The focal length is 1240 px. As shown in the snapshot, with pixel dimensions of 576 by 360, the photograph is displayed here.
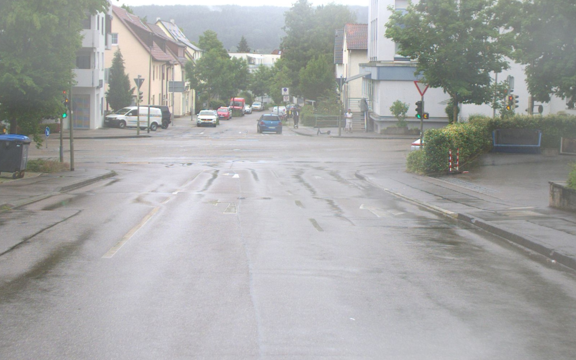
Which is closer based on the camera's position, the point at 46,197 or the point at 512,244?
the point at 512,244

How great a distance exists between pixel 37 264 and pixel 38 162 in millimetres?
29965

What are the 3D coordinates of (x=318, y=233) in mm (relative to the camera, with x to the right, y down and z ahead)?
(473, 818, 19009)

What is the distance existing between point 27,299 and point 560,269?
6.70 metres

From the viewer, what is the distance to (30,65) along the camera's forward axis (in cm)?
4074

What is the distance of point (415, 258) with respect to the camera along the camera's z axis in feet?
50.3

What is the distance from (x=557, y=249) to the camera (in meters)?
17.2

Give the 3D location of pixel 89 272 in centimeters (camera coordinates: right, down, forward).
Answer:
(-217, 100, 1351)

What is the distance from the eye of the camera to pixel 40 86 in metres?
42.3

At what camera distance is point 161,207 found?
2468 centimetres

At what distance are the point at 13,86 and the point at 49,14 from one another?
3.00m

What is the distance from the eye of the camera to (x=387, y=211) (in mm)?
24733

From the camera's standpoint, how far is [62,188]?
3153 centimetres

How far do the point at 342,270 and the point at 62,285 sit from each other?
3381 mm

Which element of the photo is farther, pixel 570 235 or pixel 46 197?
pixel 46 197

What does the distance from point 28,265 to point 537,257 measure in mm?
7140

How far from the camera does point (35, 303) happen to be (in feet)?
36.3

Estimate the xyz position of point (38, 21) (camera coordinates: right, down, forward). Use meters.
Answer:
(-8.26, -5.20, 40.76)

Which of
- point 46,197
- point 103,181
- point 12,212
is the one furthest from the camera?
point 103,181

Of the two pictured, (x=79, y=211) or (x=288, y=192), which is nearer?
(x=79, y=211)

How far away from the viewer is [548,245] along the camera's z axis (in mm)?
17278

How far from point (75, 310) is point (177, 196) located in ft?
59.0

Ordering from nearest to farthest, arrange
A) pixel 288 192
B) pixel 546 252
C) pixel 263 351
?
1. pixel 263 351
2. pixel 546 252
3. pixel 288 192
